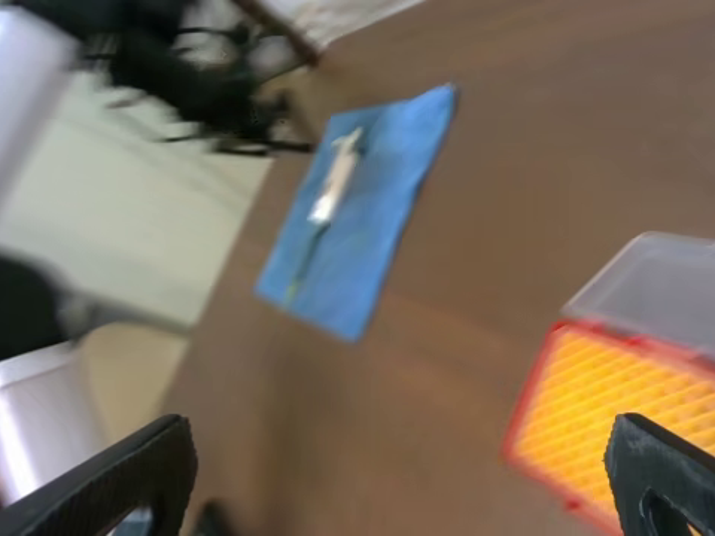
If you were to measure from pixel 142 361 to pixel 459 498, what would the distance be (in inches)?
48.29

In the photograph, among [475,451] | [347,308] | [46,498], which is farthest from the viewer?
[347,308]

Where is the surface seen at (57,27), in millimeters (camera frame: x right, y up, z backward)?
(-248, 201, -427)

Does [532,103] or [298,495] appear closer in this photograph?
[532,103]

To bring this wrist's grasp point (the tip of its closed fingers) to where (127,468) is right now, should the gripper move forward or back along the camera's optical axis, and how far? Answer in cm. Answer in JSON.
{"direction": "back", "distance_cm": 2.1}

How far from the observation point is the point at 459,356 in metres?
0.395

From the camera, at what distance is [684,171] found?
301 millimetres

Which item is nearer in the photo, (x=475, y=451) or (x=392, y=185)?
(x=475, y=451)

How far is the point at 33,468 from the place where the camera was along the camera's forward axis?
14.21 inches

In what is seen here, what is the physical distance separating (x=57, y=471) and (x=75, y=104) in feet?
4.327

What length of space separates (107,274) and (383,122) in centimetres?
115.1

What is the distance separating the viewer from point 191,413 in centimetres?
78.3

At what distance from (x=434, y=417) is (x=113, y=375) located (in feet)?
3.720

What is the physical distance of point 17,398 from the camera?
36.1cm

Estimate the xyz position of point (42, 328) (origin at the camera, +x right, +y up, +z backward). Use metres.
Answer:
(-0.228, -0.044, -0.374)

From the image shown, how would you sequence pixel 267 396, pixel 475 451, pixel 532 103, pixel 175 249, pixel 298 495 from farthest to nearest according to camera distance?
pixel 175 249, pixel 267 396, pixel 298 495, pixel 532 103, pixel 475 451

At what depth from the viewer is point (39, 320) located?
37.3 cm

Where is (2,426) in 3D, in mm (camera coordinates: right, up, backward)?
(-246, -111, -359)

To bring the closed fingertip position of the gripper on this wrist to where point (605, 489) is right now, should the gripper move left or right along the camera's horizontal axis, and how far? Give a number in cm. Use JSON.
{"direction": "right", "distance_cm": 10.7}

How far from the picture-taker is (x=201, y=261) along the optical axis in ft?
5.342

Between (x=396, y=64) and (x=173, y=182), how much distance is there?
1069 millimetres

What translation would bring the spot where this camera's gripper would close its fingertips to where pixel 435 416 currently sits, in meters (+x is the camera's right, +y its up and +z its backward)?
(0.055, -0.089, -0.293)

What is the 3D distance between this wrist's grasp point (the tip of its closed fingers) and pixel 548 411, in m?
0.186

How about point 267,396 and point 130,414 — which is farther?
point 130,414

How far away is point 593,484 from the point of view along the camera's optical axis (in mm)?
222

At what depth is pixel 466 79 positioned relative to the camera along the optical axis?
53.7cm

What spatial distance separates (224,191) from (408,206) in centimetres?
121.9
